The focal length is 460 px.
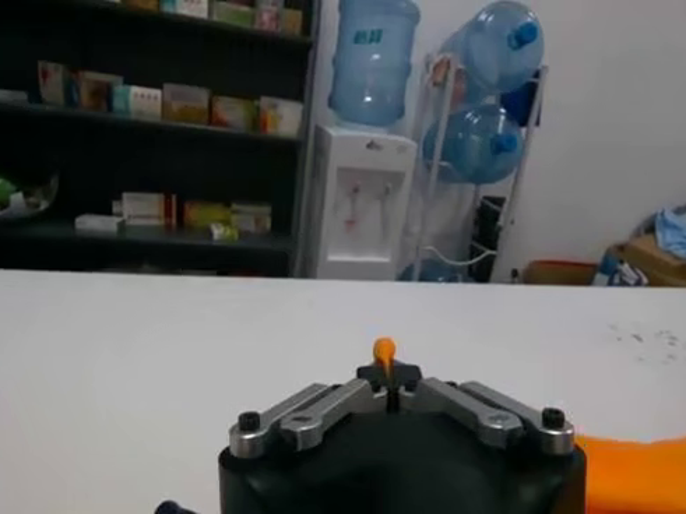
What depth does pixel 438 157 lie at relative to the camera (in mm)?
1577

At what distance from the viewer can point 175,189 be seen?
1738 mm

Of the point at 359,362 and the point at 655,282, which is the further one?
the point at 655,282

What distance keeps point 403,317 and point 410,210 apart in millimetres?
1476

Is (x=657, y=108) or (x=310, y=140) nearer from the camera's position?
(x=310, y=140)

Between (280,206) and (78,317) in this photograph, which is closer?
(78,317)

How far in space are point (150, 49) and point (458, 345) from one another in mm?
1552

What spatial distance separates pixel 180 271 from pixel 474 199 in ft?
4.109

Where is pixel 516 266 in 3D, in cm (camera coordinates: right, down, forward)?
(83.8, 4.4, 219.5)

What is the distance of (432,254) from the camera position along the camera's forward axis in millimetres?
2057

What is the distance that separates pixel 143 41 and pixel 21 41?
0.360 metres

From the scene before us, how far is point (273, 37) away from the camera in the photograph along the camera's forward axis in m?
1.436

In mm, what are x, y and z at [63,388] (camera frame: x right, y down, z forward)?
(-210, 99, 350)

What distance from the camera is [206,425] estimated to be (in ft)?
1.088

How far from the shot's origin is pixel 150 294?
49.7 centimetres

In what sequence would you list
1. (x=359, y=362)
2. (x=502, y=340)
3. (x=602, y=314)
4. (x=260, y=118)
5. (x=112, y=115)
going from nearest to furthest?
(x=359, y=362) < (x=502, y=340) < (x=602, y=314) < (x=112, y=115) < (x=260, y=118)

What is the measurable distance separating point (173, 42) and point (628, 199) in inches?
82.61

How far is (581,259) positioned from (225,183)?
1741 millimetres

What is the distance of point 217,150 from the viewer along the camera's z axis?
1.712m

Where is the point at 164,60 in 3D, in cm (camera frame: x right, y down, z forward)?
(-60.7, -66.6, 159.3)

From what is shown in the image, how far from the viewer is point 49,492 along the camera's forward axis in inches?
10.61

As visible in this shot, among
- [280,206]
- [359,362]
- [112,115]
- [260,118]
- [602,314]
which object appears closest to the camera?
[359,362]

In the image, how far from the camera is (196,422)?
334 millimetres
